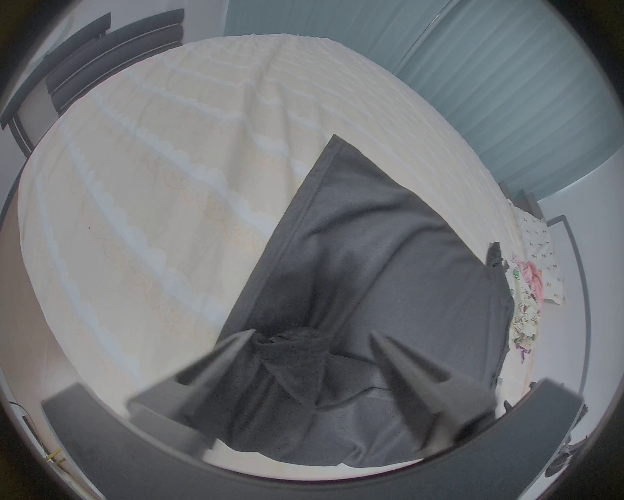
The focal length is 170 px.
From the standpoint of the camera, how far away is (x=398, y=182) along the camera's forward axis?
0.702 feet

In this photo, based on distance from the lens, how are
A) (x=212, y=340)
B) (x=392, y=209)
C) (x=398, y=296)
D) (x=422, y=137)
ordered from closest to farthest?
1. (x=212, y=340)
2. (x=398, y=296)
3. (x=392, y=209)
4. (x=422, y=137)

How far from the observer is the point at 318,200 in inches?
5.74

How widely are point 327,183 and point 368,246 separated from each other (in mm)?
71

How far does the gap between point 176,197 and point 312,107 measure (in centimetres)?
22.3

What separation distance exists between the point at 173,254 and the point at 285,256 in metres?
0.084

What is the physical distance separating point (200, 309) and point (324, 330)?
0.089 metres

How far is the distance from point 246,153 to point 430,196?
0.277m

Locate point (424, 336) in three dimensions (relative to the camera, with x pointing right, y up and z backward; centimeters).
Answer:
(12.6, -9.5, -15.3)

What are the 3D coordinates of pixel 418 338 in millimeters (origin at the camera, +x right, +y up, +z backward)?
(114, -94, -148)

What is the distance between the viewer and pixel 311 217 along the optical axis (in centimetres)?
13.9

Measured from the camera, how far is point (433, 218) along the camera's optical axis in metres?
0.209

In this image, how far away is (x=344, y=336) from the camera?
123 millimetres

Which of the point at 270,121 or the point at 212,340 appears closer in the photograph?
the point at 212,340

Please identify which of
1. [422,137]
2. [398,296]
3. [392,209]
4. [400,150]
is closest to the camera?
[398,296]

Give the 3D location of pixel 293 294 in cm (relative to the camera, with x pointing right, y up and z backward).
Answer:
(-1.3, -3.1, -11.9)

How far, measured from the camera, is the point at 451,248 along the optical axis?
213 millimetres

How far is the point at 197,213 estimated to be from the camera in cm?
11.5

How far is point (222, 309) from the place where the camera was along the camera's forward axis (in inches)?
4.19

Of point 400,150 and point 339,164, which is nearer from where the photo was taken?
point 339,164

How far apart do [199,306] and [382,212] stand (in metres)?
0.189

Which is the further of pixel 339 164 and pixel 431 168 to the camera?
pixel 431 168

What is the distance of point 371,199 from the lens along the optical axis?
170 millimetres
